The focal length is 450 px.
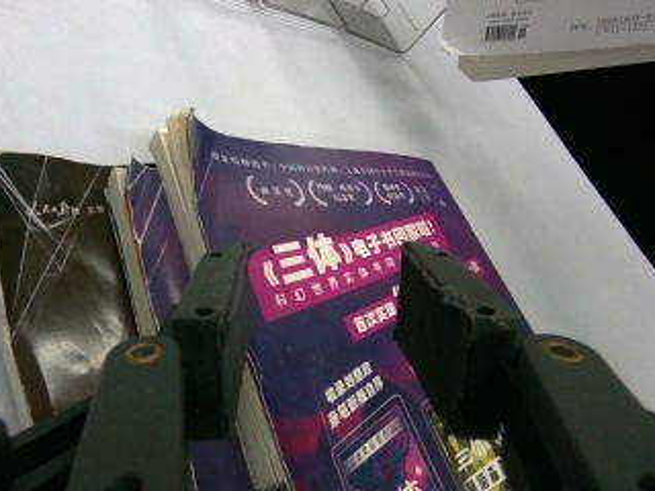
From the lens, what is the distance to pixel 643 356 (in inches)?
14.58

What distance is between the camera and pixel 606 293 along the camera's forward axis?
39.5cm

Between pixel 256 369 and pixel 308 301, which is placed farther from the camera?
pixel 308 301

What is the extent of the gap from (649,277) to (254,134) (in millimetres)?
458

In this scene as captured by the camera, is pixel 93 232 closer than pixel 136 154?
Yes

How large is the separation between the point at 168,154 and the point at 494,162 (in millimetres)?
317

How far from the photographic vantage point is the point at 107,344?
0.13m

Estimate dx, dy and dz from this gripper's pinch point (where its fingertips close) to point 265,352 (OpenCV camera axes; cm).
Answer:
(-1.9, 2.7, 2.6)

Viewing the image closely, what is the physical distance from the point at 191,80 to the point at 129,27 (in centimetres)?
4.0

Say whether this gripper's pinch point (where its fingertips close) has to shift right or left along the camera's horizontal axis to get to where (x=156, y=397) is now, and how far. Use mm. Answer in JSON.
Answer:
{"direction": "left", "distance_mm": 22}

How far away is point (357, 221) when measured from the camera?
0.671ft

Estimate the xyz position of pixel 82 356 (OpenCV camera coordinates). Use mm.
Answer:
(-71, 32, 122)

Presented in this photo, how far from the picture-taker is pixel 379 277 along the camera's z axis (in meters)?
0.19

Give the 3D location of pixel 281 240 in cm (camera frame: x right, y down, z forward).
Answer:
(-1.8, -0.2, 16.9)

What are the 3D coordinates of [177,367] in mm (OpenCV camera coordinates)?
(-22, 18, 64)

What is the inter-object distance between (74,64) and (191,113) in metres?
0.07

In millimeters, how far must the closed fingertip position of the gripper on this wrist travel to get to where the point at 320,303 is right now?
53

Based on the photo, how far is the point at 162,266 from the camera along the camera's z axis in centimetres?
13.9

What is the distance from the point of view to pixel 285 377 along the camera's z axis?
0.14 meters

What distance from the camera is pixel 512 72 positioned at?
307mm

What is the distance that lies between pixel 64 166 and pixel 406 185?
16.9cm

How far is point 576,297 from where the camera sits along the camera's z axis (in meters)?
0.35

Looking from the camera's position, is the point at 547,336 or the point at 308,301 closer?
the point at 547,336

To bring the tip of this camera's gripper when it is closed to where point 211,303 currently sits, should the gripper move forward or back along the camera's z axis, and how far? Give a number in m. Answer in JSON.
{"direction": "back", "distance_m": 0.039}

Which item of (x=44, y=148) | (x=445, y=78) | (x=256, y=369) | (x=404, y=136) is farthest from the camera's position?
(x=445, y=78)

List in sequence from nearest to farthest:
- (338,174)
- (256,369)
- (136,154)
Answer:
1. (256,369)
2. (136,154)
3. (338,174)

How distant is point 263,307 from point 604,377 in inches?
4.06
